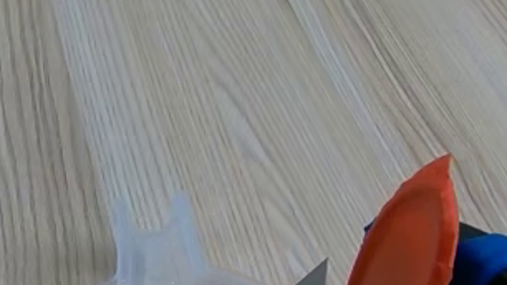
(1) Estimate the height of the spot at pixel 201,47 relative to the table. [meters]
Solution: 0.000 m
